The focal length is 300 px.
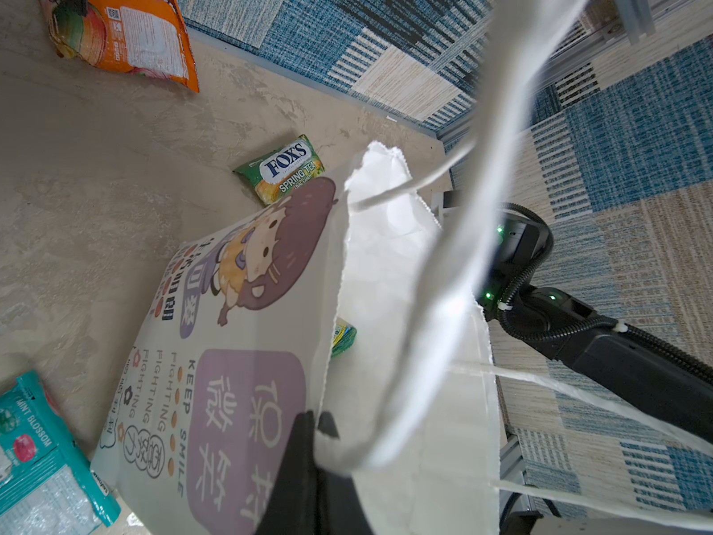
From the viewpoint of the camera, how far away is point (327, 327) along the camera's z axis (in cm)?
9.4

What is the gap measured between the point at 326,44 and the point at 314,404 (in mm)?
583

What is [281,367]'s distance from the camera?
10.2cm

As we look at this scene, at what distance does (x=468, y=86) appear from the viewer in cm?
71.5

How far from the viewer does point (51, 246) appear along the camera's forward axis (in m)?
0.241

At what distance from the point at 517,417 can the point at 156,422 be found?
0.833 m

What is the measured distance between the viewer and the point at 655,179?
0.612 m

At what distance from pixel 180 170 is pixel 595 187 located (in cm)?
76.3

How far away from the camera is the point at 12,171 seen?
22.9cm

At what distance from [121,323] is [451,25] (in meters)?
0.661

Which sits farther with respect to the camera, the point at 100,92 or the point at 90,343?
the point at 100,92

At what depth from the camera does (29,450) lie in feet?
0.656

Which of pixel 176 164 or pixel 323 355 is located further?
pixel 176 164

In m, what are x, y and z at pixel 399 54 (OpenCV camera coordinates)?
(0.077, -0.379, 0.574)

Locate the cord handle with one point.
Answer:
[448,286]

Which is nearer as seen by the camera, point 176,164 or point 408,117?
point 176,164

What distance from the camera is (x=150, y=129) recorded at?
1.058ft

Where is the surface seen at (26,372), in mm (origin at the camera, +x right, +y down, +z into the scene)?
(-274, 82, 211)
